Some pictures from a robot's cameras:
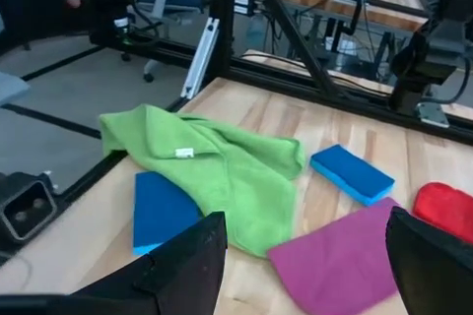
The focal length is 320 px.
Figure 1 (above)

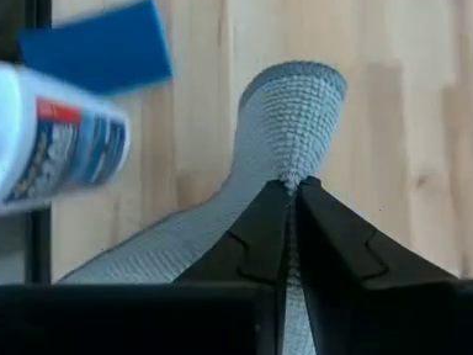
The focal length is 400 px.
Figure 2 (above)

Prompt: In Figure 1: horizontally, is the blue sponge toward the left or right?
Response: right

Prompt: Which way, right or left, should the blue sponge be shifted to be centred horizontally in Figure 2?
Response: right

